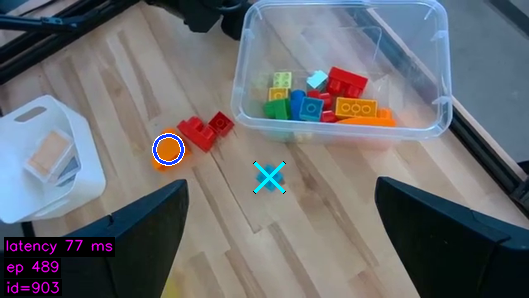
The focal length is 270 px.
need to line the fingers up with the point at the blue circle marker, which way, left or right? left
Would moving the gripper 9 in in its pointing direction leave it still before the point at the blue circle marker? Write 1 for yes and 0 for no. 1
